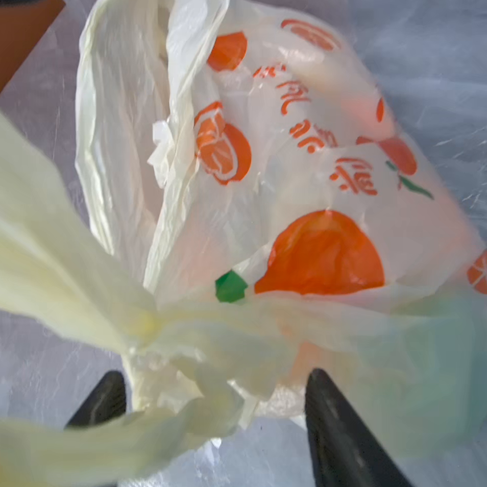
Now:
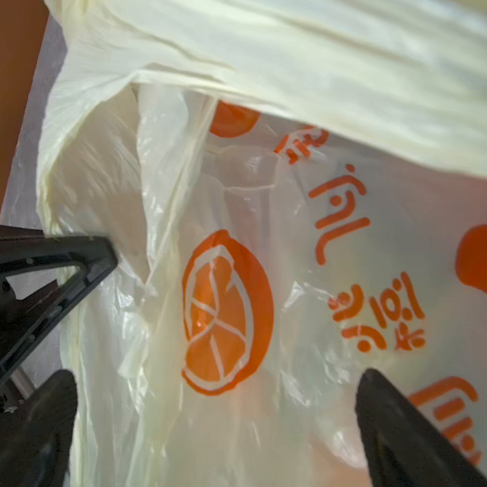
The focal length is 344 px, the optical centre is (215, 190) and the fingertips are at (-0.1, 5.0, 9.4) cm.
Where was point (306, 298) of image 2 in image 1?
[274, 134]
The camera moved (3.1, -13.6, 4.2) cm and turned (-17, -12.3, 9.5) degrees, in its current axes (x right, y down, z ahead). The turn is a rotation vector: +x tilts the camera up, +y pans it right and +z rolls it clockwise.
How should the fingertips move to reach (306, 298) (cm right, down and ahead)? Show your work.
Same point in image 1: (274, 134)
Lens distortion: small
Without the rotation = (274, 134) rotated by (17, 12.3, -9.5) degrees = (344, -5)
Parallax in y = -5 − 298 = -303 px
Pixels from centre = -5 − 190 = -195 px
Depth = (focal length × move down − pixels from centre × move ahead) ÷ parallax = (344 × (-13.6) − (-195) × 4.2) ÷ (-303) = (-4678.4 − (-819)) ÷ (-303) = -3859.4 ÷ (-303) = 12.7 cm
Right of the camera ≈ 3.4 cm
Down from the camera ≈ 3.7 cm
From the fingertips = (right, down, depth) − fingertips = (3.4, 3.7, 12.7) − (-0.1, 5.0, 9.4) = (3.5, -1.3, 3.3) cm
Between the fingers? no
